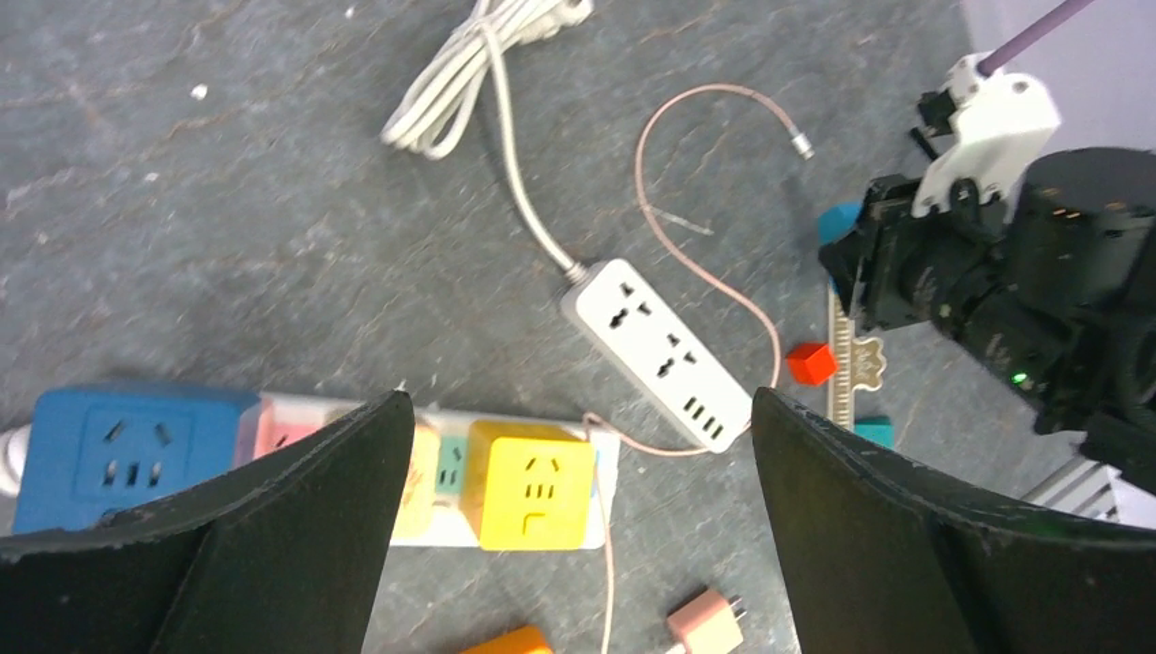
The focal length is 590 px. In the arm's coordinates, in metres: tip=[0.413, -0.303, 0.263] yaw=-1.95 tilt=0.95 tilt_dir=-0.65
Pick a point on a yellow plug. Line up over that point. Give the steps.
Yellow plug: at (528, 462)
Where the gripper would land: (445, 366)
Error right in the image ≈ 0.031 m
Error up in the image ≈ -0.048 m
Image right, in the arm's axes = (cos(yaw), sin(yaw)) = (cos(-1.95), sin(-1.95)) = (-0.370, -0.929)
Image up, in the arm's axes = (-sin(yaw), cos(yaw)) = (0.929, -0.370)
Move = error right × image right + error up × image up = 0.031 × (-0.370, -0.929) + (-0.048) × (0.929, -0.370) = (-0.056, -0.011) m
Goal = tip + move = (0.413, -0.303) + (-0.056, -0.011) = (0.357, -0.314) m
Distance to move = √((-0.056)² + (-0.011)²) = 0.057 m
Already lined up (within 0.02 m)? 0.057 ≥ 0.02, so no
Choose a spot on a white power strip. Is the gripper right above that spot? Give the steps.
White power strip: at (612, 305)
Where the gripper would land: (445, 366)
Error right in the image ≈ 0.104 m
Error up in the image ≈ 0.038 m
Image right, in the arm's axes = (cos(yaw), sin(yaw)) = (cos(-1.95), sin(-1.95)) = (-0.370, -0.929)
Image up, in the arm's axes = (-sin(yaw), cos(yaw)) = (0.929, -0.370)
Move = error right × image right + error up × image up = 0.104 × (-0.370, -0.929) + 0.038 × (0.929, -0.370) = (-0.003, -0.111) m
Goal = tip + move = (0.413, -0.303) + (-0.003, -0.111) = (0.410, -0.414) m
Distance to move = √((-0.003)² + (-0.111)²) = 0.111 m
Lined up (within 0.02 m)? 0.111 ≥ 0.02, so no
